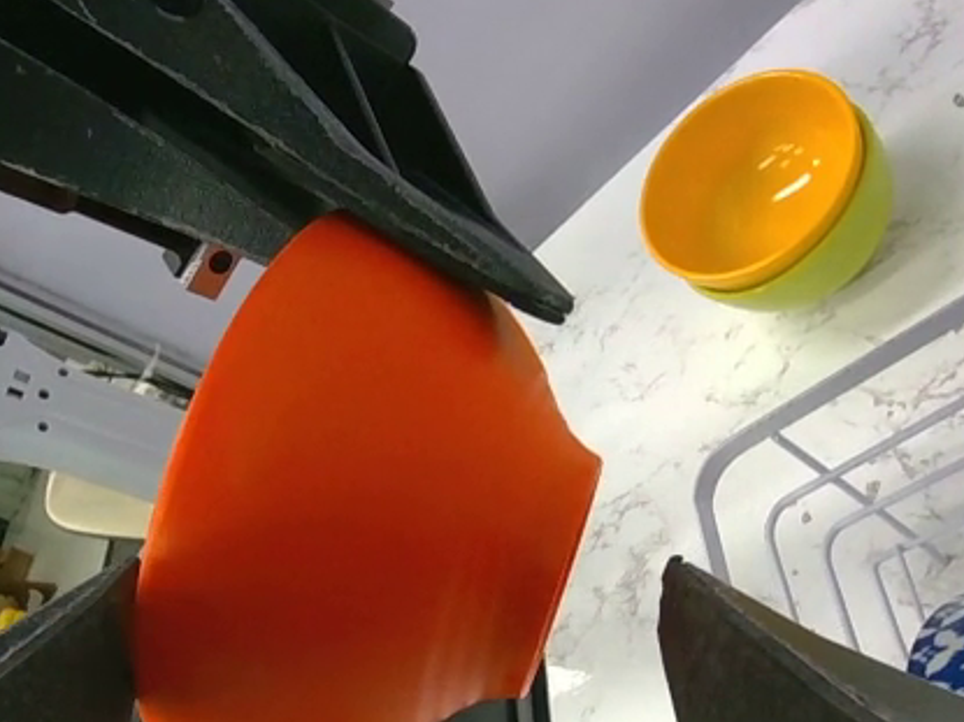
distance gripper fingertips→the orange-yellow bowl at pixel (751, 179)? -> 0.408 meters.
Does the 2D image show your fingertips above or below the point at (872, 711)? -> Above.
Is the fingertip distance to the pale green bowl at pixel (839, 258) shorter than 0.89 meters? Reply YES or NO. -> YES.
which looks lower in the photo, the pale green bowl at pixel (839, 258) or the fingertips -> The fingertips.
